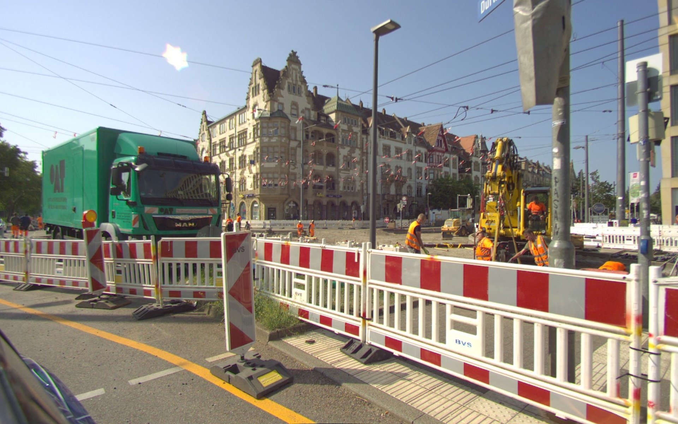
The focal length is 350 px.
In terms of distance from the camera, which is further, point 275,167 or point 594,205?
point 275,167

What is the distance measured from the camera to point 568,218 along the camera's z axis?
2.38 metres

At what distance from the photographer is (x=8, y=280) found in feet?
25.3

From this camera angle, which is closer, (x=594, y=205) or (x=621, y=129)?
(x=621, y=129)

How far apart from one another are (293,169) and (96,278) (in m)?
44.2

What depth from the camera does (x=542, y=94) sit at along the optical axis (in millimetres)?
2135

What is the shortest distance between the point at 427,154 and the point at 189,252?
73889mm

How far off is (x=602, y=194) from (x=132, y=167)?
39.5 m

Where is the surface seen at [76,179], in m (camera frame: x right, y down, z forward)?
(-7.05, -0.83, 9.66)

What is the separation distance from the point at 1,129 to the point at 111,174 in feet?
231

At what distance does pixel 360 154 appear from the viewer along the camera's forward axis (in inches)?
2306

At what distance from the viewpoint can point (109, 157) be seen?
8.75 meters

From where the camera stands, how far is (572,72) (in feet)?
7.03

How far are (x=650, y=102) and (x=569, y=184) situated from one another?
364 cm

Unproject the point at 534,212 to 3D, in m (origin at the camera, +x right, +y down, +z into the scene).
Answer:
(7.38, 0.06, 12.93)

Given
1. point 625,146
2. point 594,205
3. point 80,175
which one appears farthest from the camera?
point 594,205

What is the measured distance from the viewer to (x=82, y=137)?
366 inches

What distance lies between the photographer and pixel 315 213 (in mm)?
54765

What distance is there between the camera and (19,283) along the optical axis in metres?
7.97

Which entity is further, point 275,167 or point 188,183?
point 275,167

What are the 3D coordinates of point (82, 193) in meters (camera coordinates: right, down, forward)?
(-6.64, -0.45, 9.32)

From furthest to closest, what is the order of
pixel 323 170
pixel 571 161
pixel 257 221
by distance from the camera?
pixel 323 170, pixel 257 221, pixel 571 161

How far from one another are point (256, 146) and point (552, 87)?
166ft
